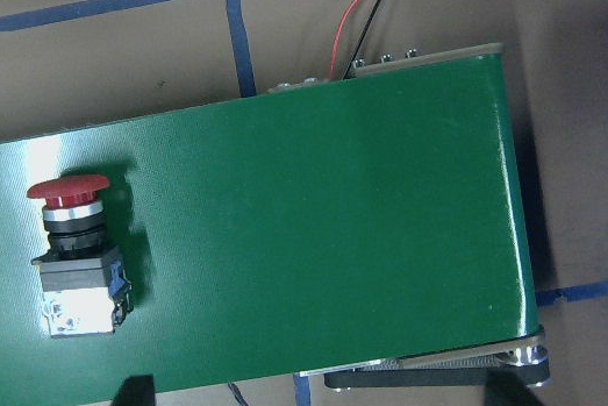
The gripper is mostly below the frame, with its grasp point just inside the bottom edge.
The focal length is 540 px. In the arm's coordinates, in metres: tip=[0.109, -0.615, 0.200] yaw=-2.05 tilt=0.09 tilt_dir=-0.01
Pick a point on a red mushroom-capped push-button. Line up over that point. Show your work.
Red mushroom-capped push-button: at (69, 191)
Going straight down, the gripper lands at: (310, 296)
Error right in the image ≈ -0.119 m
Error up in the image ≈ 0.060 m
Image right, in the arm's axes = (cos(yaw), sin(yaw)) = (cos(-2.05), sin(-2.05)) = (-0.461, -0.887)
Image up, in the arm's axes = (-sin(yaw), cos(yaw)) = (0.887, -0.461)
Move = error right * image right + error up * image up = -0.119 * (-0.461, -0.887) + 0.060 * (0.887, -0.461) = (0.108, 0.078) m
New position = tip + move = (0.109, -0.615) + (0.108, 0.078) = (0.217, -0.537) m
Length of the move = sqrt(0.108^2 + 0.078^2) = 0.133 m
Lined up to begin with (within 0.02 m)? 0.133 >= 0.02, so no
